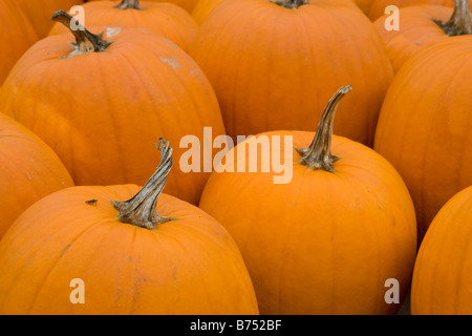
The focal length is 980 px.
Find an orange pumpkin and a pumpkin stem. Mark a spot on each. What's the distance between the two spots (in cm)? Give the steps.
Orange pumpkin: at (316, 222), depth ~ 129.4 cm
Pumpkin stem: at (148, 195), depth ~ 115.5 cm
Difference in the image plane ~ 21.2 cm
Depth difference = 129.4 - 115.5 = 13.9 cm
Distance = sqrt(difference in the image plane**2 + depth difference**2) = sqrt(21.2**2 + 13.9**2) = 25.4 cm
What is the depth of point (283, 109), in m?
1.582
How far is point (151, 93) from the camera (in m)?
1.445
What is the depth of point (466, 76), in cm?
142.7
